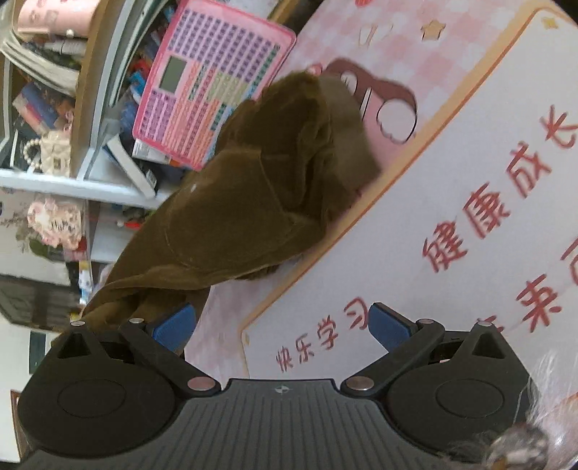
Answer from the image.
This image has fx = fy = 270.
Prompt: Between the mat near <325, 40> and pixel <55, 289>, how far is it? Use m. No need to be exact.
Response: 1.99 m

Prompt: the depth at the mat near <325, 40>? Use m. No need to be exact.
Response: 0.28 m

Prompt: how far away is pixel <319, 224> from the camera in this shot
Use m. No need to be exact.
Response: 0.23 m

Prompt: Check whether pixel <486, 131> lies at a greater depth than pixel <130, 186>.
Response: No

